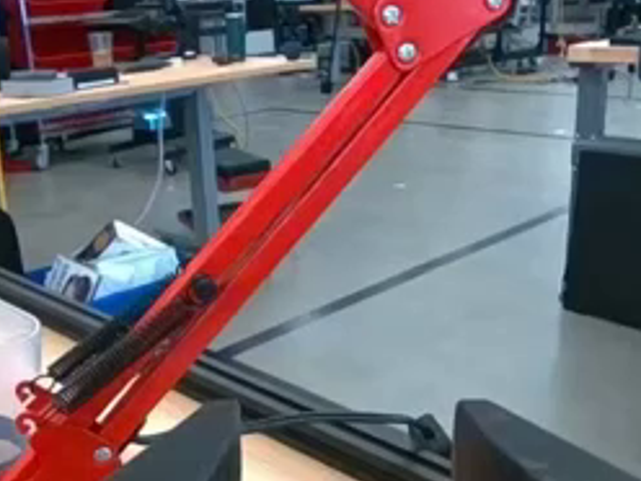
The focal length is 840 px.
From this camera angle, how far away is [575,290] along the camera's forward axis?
8.632 ft

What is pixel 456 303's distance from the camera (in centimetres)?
274.7

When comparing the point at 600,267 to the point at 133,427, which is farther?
the point at 600,267

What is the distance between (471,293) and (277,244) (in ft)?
8.468

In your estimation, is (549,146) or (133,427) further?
(549,146)

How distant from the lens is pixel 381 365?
7.641 ft

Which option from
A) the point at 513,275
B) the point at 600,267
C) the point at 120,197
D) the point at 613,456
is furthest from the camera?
the point at 120,197

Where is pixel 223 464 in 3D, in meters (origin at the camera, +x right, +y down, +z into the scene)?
(-0.010, 0.023, 0.085)

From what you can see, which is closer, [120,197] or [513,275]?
[513,275]

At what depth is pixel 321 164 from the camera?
29.3cm

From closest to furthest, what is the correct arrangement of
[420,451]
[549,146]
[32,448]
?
[32,448] < [420,451] < [549,146]

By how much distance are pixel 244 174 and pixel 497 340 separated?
1412mm

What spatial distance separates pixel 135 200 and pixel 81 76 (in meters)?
1.002

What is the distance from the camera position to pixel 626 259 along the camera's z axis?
2486 millimetres

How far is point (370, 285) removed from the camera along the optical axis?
2931 millimetres

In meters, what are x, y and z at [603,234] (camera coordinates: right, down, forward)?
(0.825, -0.015, 2.517)

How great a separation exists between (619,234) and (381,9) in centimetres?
235.8

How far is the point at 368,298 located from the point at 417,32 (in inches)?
100.48

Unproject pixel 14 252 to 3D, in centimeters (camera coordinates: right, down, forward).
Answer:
(-30.1, 1.2, 79.7)

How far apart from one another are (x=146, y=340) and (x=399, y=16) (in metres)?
0.140

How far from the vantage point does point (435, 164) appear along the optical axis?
4637 mm

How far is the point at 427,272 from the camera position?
3021mm

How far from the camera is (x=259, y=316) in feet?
8.845
